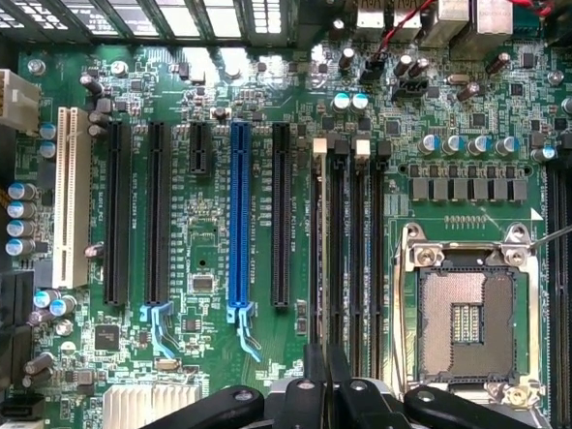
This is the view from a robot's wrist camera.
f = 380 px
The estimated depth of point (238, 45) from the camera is 0.198 m.
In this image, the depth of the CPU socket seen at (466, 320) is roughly 0.193 m.
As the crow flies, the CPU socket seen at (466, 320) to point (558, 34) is 0.155 m.
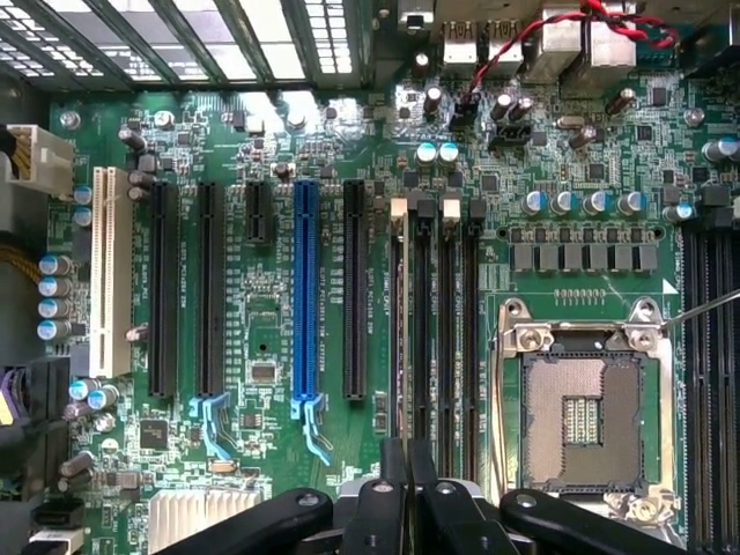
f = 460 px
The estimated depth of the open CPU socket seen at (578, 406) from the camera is 0.191 m.
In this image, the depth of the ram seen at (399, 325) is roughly 0.194 m.
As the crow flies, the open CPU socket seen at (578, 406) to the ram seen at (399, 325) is 0.083 m.
